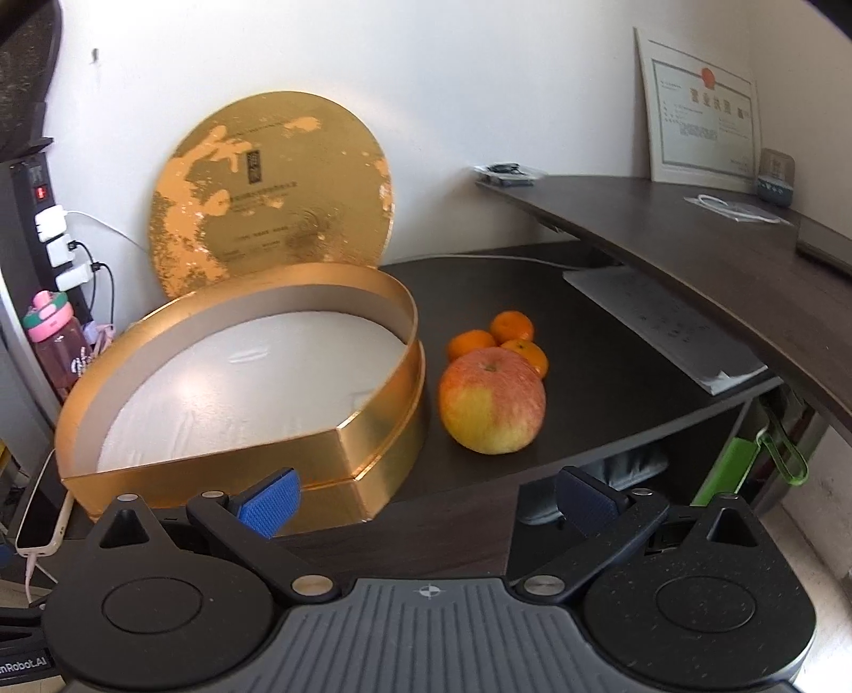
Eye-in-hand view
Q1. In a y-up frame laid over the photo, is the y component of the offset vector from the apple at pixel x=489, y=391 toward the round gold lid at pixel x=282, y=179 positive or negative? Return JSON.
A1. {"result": "positive"}

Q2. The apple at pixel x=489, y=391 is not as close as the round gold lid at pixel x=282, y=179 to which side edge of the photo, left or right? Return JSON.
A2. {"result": "left"}

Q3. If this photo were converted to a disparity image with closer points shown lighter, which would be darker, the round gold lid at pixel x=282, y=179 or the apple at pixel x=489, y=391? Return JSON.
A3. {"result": "the round gold lid"}

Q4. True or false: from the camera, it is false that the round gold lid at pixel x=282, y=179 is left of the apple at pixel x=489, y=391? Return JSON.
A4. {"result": "false"}

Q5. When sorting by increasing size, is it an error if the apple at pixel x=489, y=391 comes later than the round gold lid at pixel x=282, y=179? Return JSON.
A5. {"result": "yes"}

